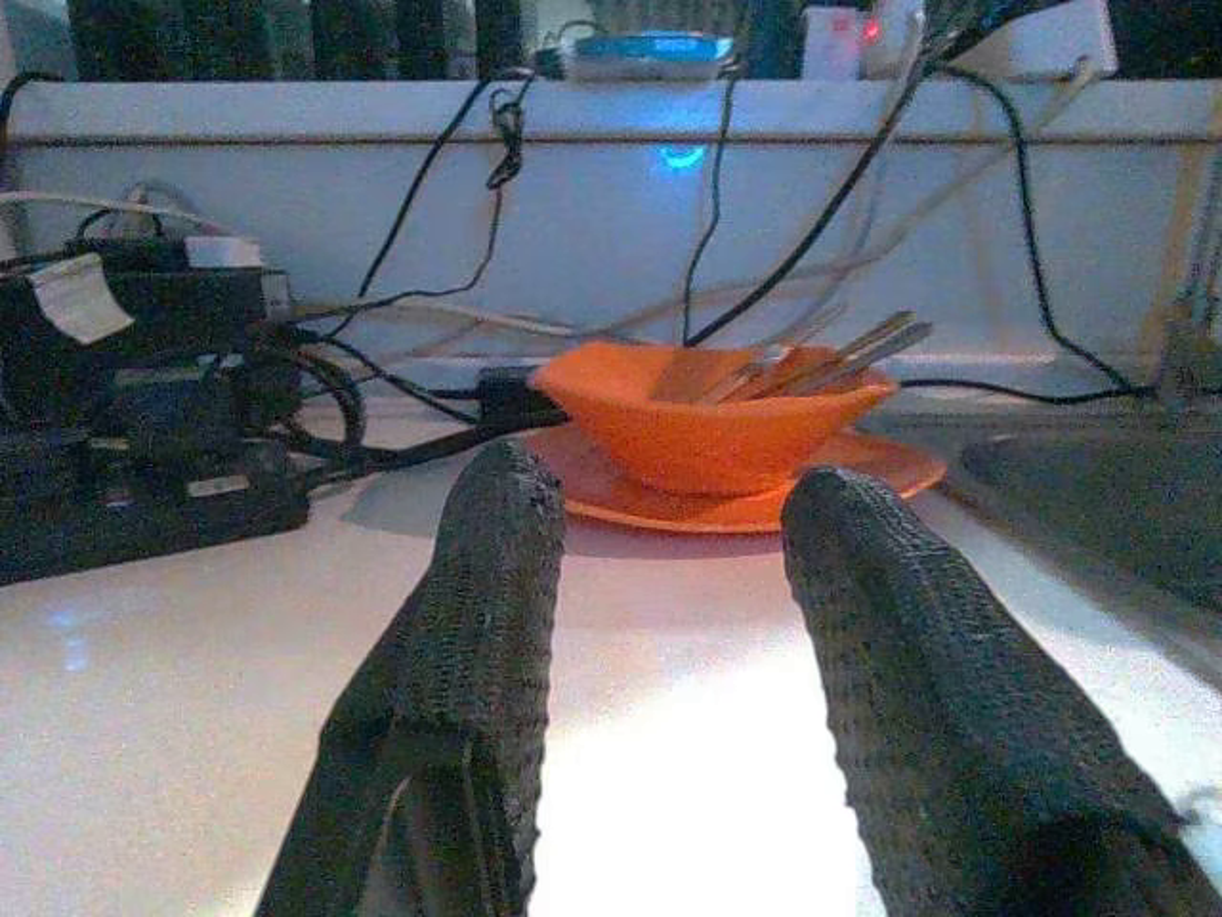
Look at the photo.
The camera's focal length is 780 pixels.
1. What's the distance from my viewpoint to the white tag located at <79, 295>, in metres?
Close to 0.456m.
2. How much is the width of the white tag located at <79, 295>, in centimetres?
I'd say 4.0cm.
